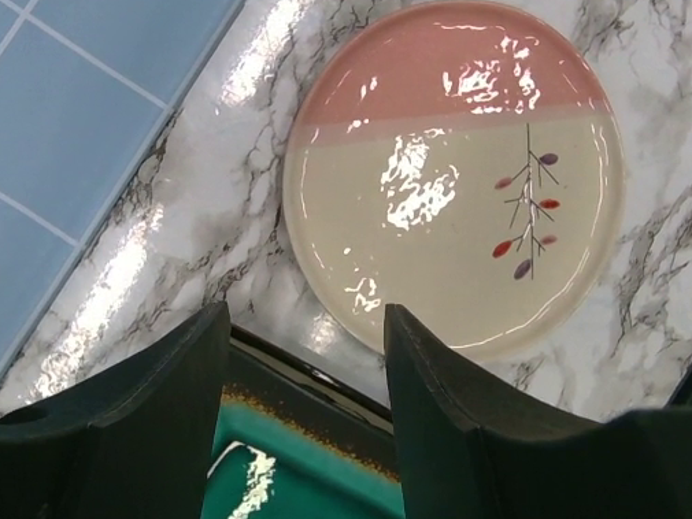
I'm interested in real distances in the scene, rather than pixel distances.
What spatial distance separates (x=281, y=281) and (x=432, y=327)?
0.320 ft

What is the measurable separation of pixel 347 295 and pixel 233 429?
0.316ft

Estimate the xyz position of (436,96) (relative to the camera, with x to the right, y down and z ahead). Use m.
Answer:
(0.052, -0.094, 0.310)

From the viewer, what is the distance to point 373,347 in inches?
12.55

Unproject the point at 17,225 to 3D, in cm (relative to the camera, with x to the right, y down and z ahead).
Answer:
(-16.5, -1.7, 26.1)

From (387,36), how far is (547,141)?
118mm

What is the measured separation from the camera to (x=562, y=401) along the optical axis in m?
0.361

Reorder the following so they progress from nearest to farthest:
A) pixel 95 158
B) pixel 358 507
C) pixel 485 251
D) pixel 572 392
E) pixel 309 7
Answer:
pixel 95 158, pixel 309 7, pixel 358 507, pixel 485 251, pixel 572 392

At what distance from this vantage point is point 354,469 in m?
0.300

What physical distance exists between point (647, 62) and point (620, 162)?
0.069m

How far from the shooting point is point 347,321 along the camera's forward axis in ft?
1.030

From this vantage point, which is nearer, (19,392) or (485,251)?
(19,392)

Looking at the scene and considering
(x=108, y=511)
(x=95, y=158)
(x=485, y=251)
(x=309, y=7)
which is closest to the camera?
(x=108, y=511)

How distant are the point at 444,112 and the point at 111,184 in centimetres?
18.8

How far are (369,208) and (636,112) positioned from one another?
0.188m

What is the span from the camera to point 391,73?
299mm

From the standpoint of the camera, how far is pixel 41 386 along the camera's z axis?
278 mm

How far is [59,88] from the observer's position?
25.9cm

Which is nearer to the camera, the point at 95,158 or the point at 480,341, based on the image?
the point at 95,158

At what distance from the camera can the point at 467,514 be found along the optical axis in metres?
0.064

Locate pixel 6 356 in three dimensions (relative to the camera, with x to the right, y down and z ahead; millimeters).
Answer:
(-173, 50, 266)

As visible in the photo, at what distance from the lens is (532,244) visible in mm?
338
